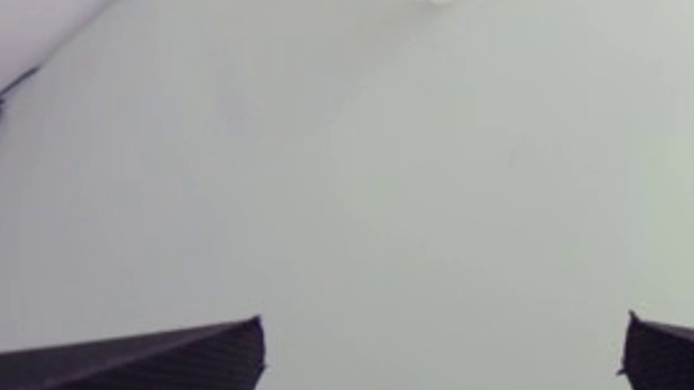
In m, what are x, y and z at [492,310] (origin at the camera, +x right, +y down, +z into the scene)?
(0.081, 0.066, 0.313)

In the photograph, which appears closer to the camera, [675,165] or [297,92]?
[675,165]

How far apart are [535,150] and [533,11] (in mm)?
129

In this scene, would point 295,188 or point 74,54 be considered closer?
point 295,188

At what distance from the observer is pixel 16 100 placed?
2.423 feet

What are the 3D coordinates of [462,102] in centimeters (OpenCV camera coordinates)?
(8.0, -6.5, 39.4)

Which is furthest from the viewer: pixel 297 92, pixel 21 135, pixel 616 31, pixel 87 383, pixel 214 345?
pixel 21 135

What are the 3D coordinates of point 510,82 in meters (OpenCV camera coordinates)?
(0.113, -0.079, 0.383)

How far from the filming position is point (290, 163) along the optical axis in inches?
17.13

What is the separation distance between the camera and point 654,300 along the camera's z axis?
0.273 meters

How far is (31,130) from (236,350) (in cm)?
69.1

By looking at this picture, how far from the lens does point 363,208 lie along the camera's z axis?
386mm

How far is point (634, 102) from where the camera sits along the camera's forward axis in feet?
1.096

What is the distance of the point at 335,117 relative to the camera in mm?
438

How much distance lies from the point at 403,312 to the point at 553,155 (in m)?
0.135

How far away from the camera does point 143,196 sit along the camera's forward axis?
0.495 metres

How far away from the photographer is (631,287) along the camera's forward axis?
28.3 cm

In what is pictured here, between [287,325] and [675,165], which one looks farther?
[287,325]

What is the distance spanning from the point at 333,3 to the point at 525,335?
350 mm

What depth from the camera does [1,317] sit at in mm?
519

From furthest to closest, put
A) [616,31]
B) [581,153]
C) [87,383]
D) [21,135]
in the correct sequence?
[21,135], [616,31], [581,153], [87,383]

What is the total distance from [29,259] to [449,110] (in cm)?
45.2

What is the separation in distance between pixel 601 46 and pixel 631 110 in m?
0.060
